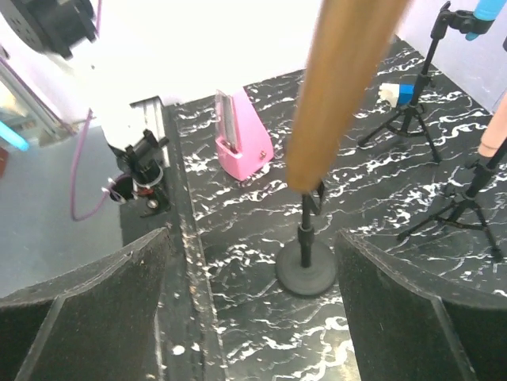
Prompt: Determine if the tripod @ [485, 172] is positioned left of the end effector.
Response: nope

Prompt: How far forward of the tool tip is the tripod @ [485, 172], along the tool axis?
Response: 21.7 centimetres

